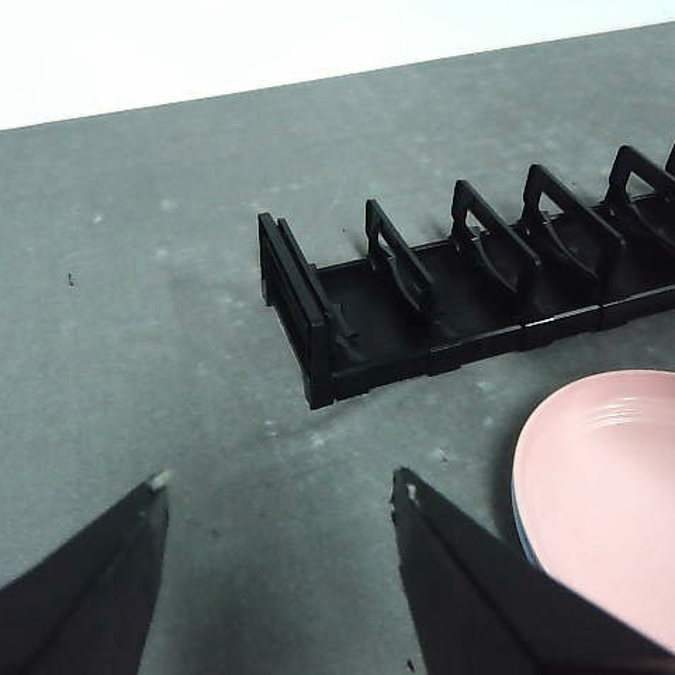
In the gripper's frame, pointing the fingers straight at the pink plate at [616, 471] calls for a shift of 7.6 inches right and 5.2 inches down.
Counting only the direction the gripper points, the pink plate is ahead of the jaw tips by 8.6 inches.
